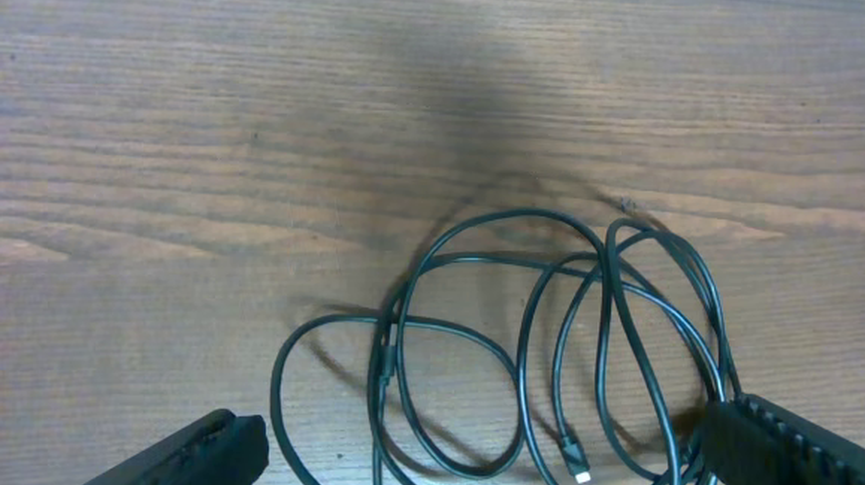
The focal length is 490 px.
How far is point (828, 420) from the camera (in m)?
0.312
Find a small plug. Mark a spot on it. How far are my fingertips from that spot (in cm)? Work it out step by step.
Where the fingertips would meet: at (476, 429), depth ≈ 9.5 cm
Small plug: at (572, 451), depth ≈ 27.9 cm
Ahead = object depth - fingertip depth = 27.9 - 9.5 = 18.4 cm
Right of the fingertips ≈ 5.3 cm
Down from the fingertips ≈ 7.8 cm
Distance = √(ahead² + right² + down²) = √(18.4² + 5.3² + 7.8²) = 20.7 cm
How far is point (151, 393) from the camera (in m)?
0.255
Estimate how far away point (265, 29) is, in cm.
31.4
